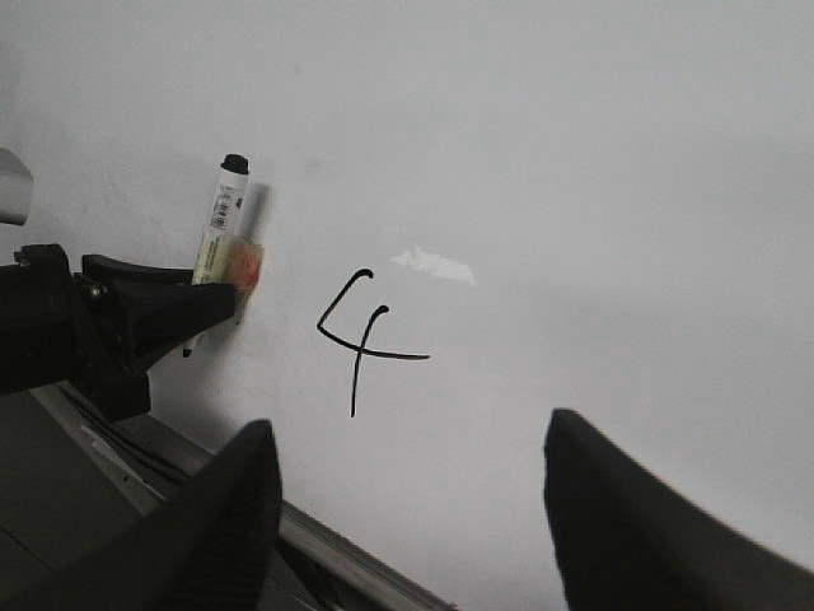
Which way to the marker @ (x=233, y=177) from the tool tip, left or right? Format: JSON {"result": "left"}
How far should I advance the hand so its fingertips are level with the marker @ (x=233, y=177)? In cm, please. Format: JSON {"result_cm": 24.9}
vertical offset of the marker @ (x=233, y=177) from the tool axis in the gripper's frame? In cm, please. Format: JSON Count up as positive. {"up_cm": 0.9}
